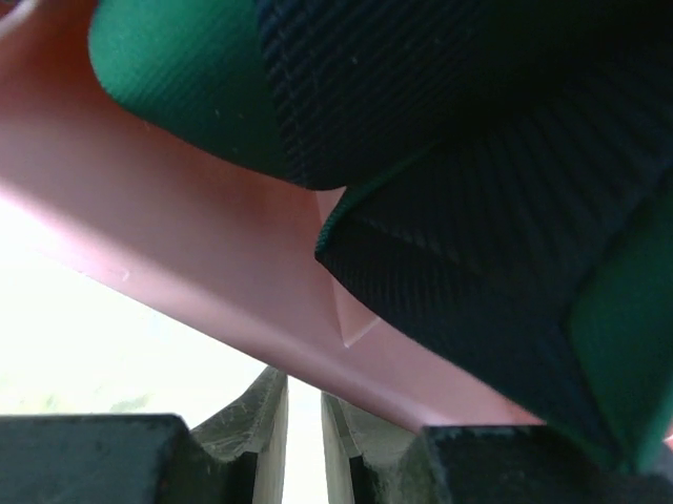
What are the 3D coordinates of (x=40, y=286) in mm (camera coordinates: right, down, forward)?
(-101, 12, 149)

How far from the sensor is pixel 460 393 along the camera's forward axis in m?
0.095

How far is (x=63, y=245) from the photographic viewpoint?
6.6cm

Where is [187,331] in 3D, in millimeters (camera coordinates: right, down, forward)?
(-57, 30, 171)

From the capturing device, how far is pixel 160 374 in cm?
18.2

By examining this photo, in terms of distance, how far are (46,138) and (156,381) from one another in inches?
5.52

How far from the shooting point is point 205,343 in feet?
0.575

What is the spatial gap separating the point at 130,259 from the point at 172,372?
0.422 feet

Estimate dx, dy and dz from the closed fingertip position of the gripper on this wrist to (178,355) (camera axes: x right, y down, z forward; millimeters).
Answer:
(-52, 3, 32)

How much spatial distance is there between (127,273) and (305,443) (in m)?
0.186

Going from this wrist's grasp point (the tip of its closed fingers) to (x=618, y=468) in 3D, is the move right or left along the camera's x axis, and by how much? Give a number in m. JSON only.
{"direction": "right", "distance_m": 0.030}

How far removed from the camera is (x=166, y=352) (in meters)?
0.175

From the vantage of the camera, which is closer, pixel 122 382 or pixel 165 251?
pixel 165 251

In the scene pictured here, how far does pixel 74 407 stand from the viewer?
18.7cm

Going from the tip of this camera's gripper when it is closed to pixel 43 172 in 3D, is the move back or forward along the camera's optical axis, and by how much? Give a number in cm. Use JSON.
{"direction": "back", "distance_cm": 7.9}

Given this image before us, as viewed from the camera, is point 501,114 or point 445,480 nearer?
point 445,480

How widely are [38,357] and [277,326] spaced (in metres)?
0.140

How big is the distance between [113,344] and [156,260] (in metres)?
0.119

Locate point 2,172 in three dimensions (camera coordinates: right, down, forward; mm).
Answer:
(-48, -11, 62)

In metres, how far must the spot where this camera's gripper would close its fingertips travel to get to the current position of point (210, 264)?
0.078

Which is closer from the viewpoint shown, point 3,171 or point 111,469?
point 111,469

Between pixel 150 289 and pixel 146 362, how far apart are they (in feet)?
0.401

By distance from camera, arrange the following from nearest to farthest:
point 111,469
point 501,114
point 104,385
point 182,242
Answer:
point 111,469 < point 501,114 < point 182,242 < point 104,385

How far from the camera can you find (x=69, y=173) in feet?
0.224

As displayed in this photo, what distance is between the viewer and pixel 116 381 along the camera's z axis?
18.2cm

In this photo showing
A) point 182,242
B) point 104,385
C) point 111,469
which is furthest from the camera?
point 104,385

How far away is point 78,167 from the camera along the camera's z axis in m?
0.070
